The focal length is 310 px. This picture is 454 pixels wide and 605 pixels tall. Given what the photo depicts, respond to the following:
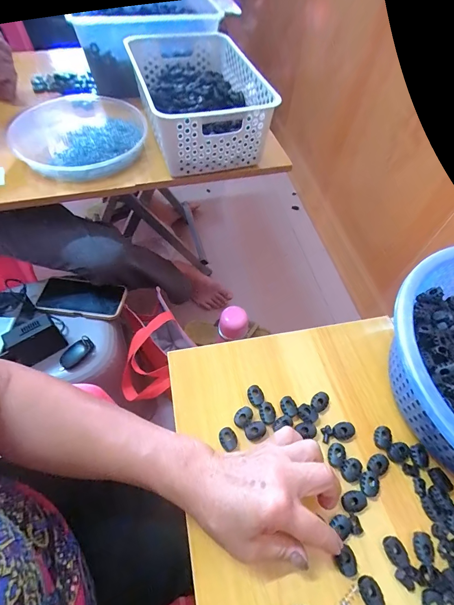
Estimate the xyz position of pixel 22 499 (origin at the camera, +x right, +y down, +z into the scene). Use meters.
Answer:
(-0.196, 0.189, 0.301)

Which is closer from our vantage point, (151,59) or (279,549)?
(279,549)

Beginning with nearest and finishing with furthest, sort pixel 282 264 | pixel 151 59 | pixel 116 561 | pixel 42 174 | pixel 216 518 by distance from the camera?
pixel 216 518, pixel 116 561, pixel 42 174, pixel 151 59, pixel 282 264

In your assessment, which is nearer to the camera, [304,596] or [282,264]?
[304,596]

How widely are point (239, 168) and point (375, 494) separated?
1.691ft

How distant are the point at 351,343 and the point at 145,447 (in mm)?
274

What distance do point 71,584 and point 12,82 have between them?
84.2 centimetres

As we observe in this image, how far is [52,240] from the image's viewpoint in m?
0.58

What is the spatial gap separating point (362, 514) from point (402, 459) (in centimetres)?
7.1

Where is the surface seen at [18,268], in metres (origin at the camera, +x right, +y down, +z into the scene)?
(-0.433, -0.070, 0.650)

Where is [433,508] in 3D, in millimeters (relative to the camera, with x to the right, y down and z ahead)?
(194, 194, 295)

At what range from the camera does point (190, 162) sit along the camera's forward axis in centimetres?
52.1

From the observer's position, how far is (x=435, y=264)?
0.34 metres

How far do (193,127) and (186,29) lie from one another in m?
0.31

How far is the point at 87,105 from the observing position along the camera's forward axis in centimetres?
62.2

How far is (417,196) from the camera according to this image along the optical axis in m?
0.72

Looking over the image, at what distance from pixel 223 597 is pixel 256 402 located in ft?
0.53

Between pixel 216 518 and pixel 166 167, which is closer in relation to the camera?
pixel 216 518

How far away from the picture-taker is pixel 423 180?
696 mm

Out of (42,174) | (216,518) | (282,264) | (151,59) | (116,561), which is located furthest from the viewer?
(282,264)

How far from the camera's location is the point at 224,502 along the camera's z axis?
240mm

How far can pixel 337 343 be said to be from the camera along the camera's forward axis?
0.40m

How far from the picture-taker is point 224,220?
1.48 meters
